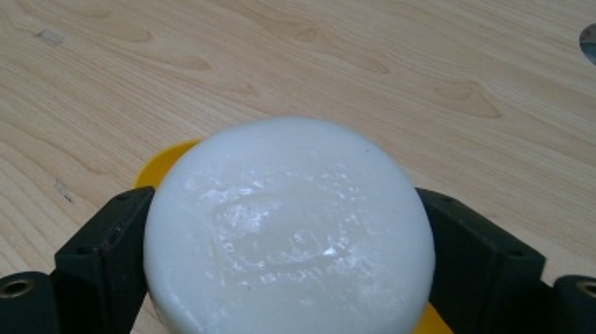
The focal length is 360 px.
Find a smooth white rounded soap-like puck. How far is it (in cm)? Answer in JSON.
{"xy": [290, 249], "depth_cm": 7.1}
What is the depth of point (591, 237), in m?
0.17
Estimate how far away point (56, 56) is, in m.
0.24
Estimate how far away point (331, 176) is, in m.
0.08
